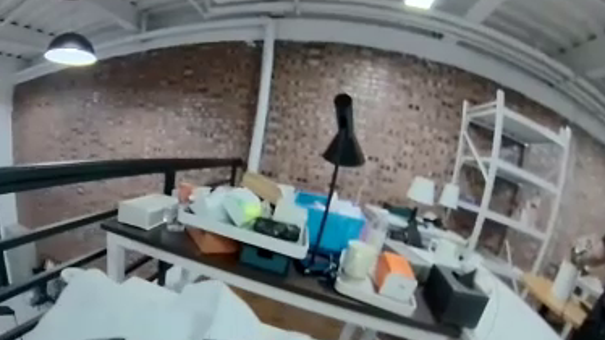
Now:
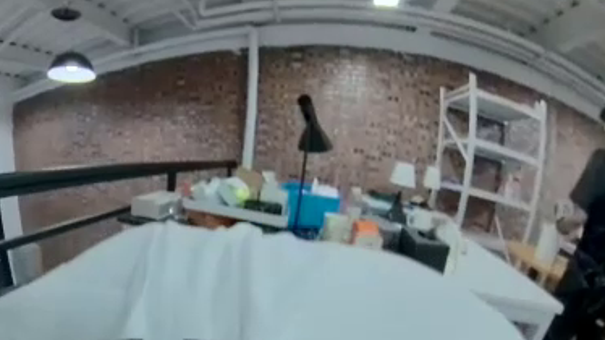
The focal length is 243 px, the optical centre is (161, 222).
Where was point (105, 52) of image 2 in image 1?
[111, 36]
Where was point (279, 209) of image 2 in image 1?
[296, 234]
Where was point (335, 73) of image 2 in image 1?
[355, 74]
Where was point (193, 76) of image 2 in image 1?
[201, 67]
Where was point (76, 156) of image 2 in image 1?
[75, 143]
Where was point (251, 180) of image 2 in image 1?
[263, 191]
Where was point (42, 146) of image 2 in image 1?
[41, 131]
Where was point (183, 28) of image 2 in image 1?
[195, 15]
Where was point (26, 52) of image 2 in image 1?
[28, 33]
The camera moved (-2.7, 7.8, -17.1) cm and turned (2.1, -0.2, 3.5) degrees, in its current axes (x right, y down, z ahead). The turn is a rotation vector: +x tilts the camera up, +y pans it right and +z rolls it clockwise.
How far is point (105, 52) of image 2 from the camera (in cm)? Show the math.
Same point in image 1: (111, 36)
Lens distortion: too large to triangulate
Depth ≈ 352.7 cm
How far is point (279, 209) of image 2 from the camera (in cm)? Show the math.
Same point in image 1: (296, 234)
Lens distortion: too large to triangulate
Depth ≈ 80.1 cm
